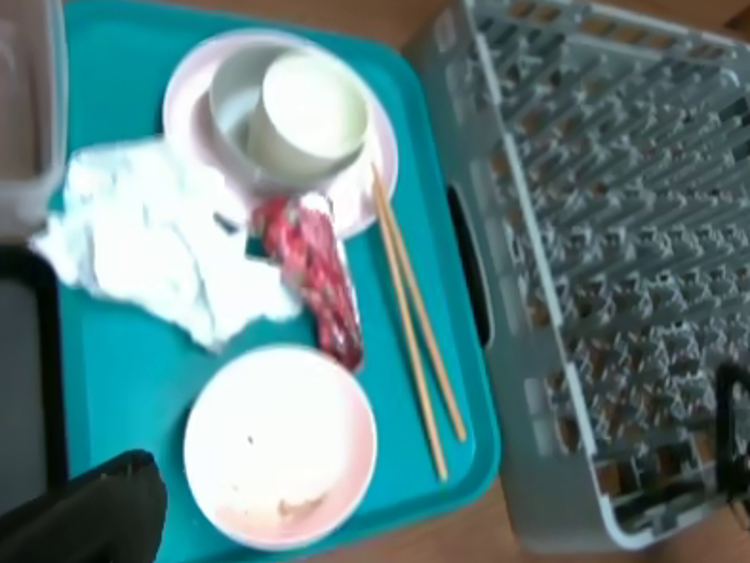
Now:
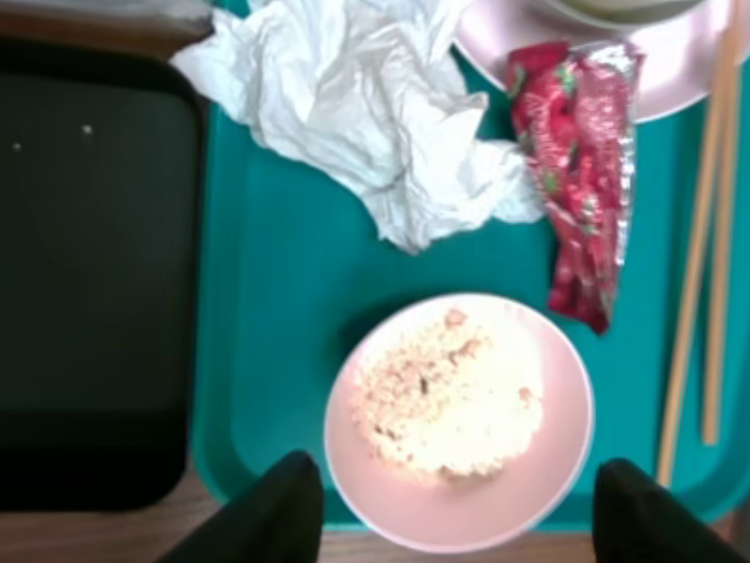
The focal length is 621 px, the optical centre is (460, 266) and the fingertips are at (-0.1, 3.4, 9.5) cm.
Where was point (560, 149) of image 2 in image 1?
[299, 256]
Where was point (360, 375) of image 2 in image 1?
[200, 445]
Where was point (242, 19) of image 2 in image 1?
[69, 216]
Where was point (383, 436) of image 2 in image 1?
[231, 491]
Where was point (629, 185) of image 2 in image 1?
[348, 273]
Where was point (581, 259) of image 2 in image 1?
[333, 320]
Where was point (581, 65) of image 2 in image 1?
[297, 208]
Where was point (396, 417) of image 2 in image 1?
[236, 473]
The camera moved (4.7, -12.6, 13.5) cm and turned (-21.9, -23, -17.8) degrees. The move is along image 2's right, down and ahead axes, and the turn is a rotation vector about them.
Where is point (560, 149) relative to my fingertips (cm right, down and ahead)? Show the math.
Same point in image 1: (299, 256)
Lens distortion: small
With the camera's turn undone = (299, 256) rotated by (21.9, 23, 17.8) degrees = (600, -6)
Shift in y = -6 - 149 = -155 px
Pixels from centre = -6 - 266 = -272 px
Depth = (focal length * move down - pixels from centre * move ahead) / shift = (621 * (-12.6) - (-272) * 13.5) / (-155) = (-7824.6 - (-3672)) / (-155) = -4152.6 / (-155) = 26.8 cm
Right of the camera = (x - centre x) * depth / focal length = (560 - 460) * 26.8 / 621 = 4.3 cm
Down from the camera = (y - centre y) * depth / focal length = (149 - 266) * 26.8 / 621 = -5.0 cm
From the fingertips = (right, down, depth) - fingertips = (4.3, -5.0, 26.8) - (-0.1, 3.4, 9.5) = (4.4, -8.4, 17.3) cm
Would closing now pinch that exact spot? no
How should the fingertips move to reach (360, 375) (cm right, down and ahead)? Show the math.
Same point in image 1: (200, 445)
Lens distortion: small
With the camera's turn undone = (200, 445) rotated by (21.9, 23, 17.8) degrees = (462, 156)
Shift in y = 156 - 375 = -219 px
Pixels from centre = 156 - 266 = -110 px
Depth = (focal length * move down - pixels from centre * move ahead) / shift = (621 * (-12.6) - (-110) * 13.5) / (-219) = (-7824.6 - (-1485)) / (-219) = -6339.6 / (-219) = 28.9 cm
Right of the camera = (x - centre x) * depth / focal length = (360 - 460) * 28.9 / 621 = -4.7 cm
Down from the camera = (y - centre y) * depth / focal length = (375 - 266) * 28.9 / 621 = 5.1 cm
From the fingertips = (right, down, depth) - fingertips = (-4.7, 5.1, 28.9) - (-0.1, 3.4, 9.5) = (-4.6, 1.7, 19.4) cm
Would closing now pinch that exact spot? no
